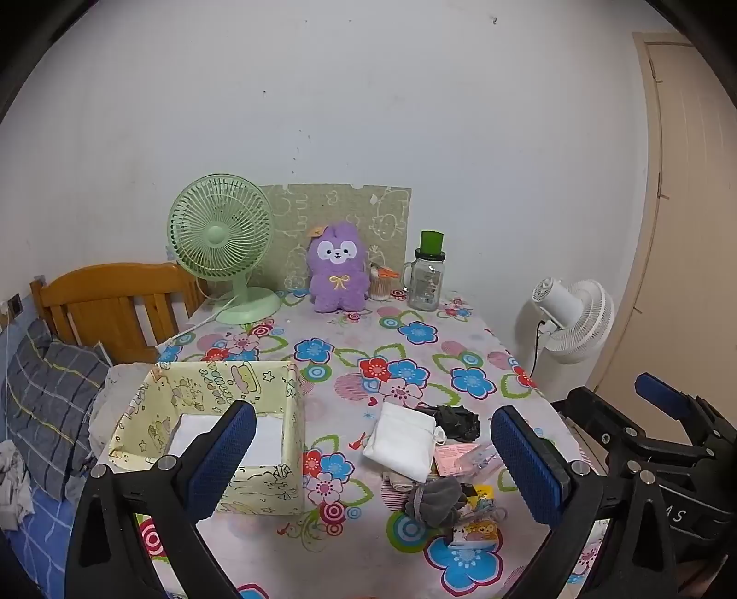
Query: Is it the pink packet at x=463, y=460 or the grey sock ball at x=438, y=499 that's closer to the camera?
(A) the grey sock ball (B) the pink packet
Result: A
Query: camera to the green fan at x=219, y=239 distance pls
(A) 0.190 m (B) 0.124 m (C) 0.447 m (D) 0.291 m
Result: C
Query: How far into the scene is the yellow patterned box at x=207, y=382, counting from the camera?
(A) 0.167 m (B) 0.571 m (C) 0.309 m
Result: C
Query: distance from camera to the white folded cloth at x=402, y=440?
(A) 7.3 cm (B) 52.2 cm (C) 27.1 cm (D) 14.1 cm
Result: C
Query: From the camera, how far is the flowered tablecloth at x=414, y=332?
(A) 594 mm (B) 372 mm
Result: A
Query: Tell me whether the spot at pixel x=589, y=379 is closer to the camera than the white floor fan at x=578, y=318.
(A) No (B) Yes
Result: A
